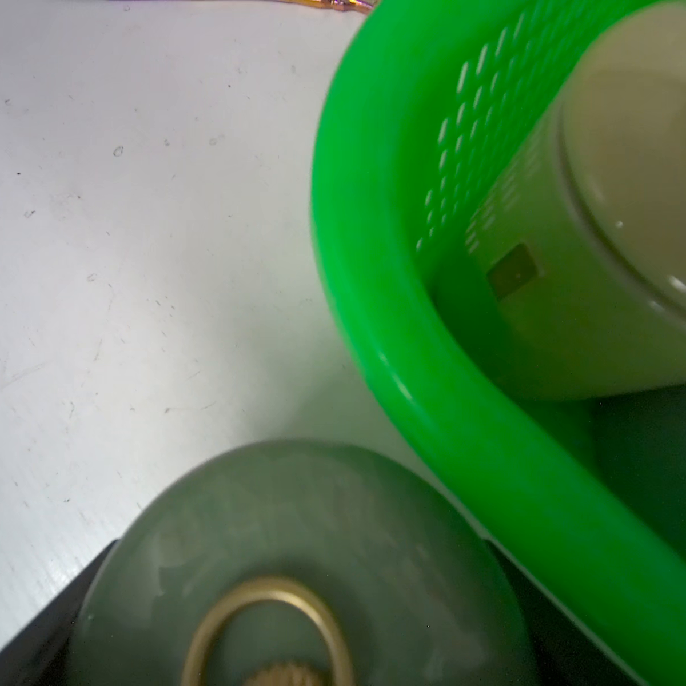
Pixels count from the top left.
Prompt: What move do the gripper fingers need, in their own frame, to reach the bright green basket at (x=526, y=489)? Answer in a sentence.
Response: The fingertips need to go 0.033 m to the right, 0.044 m up and 0.021 m back.

